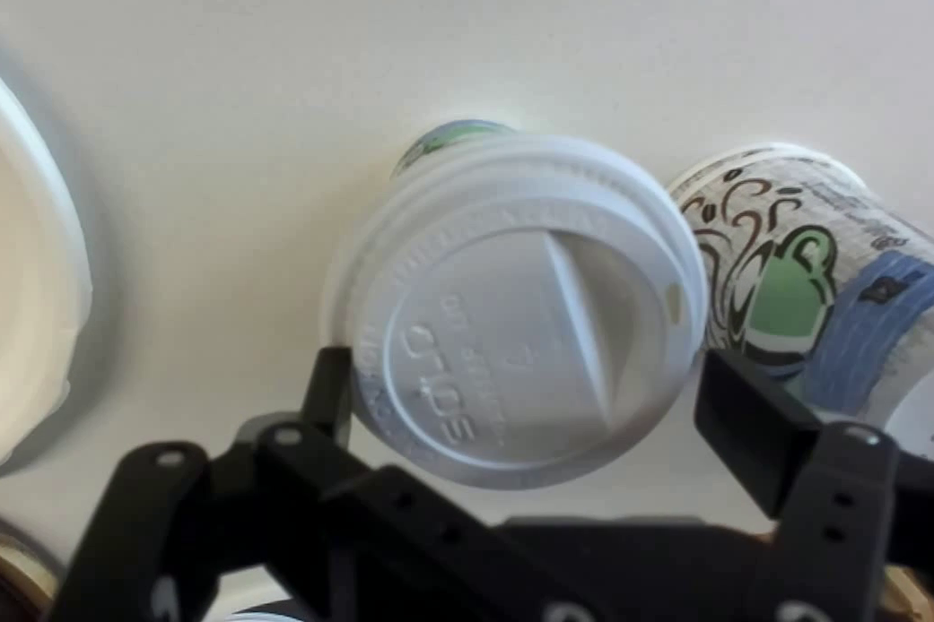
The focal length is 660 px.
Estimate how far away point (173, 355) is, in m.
0.284
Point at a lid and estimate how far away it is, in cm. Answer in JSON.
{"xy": [518, 289], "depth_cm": 14.4}
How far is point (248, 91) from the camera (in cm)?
23.8
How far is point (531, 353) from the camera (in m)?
0.151
